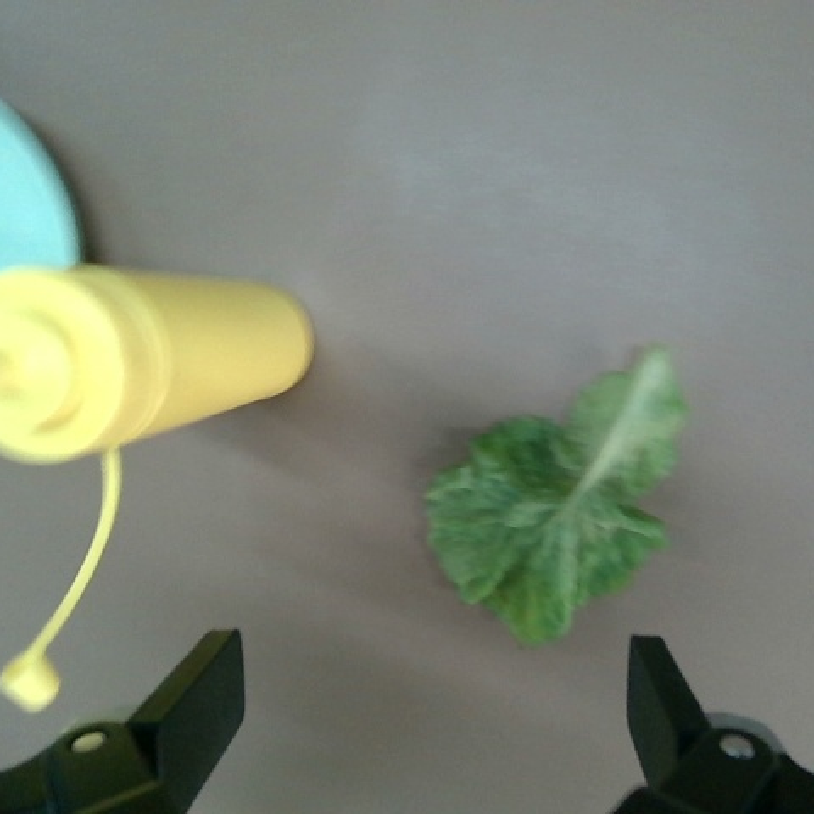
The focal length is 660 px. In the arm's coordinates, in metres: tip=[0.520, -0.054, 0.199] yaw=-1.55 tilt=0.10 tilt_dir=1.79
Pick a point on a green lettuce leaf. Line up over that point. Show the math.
Green lettuce leaf: at (540, 533)
Spot straight below the gripper: (496, 474)
Gap right in the image ≈ 0.023 m
Gap up in the image ≈ -0.031 m
Image right, in the arm's axes = (cos(yaw), sin(yaw)) = (cos(-1.55), sin(-1.55)) = (0.021, -1.000)
Image up, in the arm's axes = (-sin(yaw), cos(yaw)) = (1.000, 0.021)
Move = gap right · image right + gap up · image up = 0.023 · (0.021, -1.000) + (-0.031) · (1.000, 0.021) = (-0.031, -0.024) m
Target = tip + move = (0.520, -0.054) + (-0.031, -0.024) = (0.489, -0.078) m
Distance to move = √((-0.031)² + (-0.024)²) = 0.039 m
Already lined up (within 0.02 m)? 0.039 ≥ 0.02, so no
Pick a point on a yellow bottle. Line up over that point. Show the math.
Yellow bottle: at (83, 360)
Spot straight below the gripper: (496, 474)
Gap right in the image ≈ -0.116 m
Gap up in the image ≈ 0.071 m
Image right, in the arm's axes = (cos(yaw), sin(yaw)) = (cos(-1.55), sin(-1.55)) = (0.021, -1.000)
Image up, in the arm's axes = (-sin(yaw), cos(yaw)) = (1.000, 0.021)
Move = gap right · image right + gap up · image up = -0.116 · (0.021, -1.000) + 0.071 · (1.000, 0.021) = (0.069, 0.117) m
Target = tip + move = (0.520, -0.054) + (0.069, 0.117) = (0.589, 0.063) m
Distance to move = √(0.069² + 0.117²) = 0.136 m
Already lined up (within 0.02 m)? 0.136 ≥ 0.02, so no
